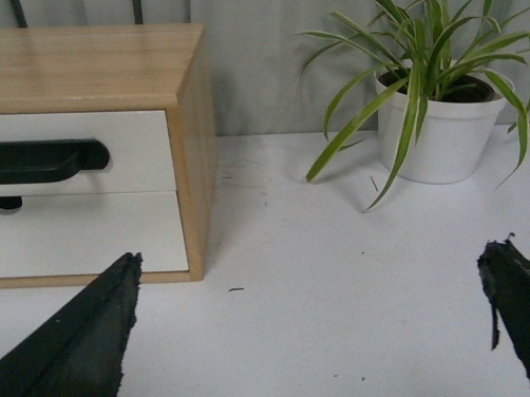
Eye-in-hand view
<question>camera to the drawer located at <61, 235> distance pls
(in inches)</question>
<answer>15.6</answer>
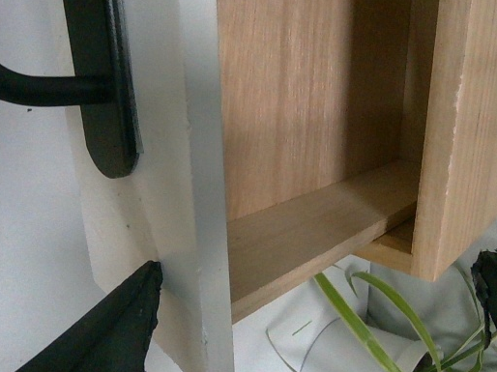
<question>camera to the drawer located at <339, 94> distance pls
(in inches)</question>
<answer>8.9</answer>
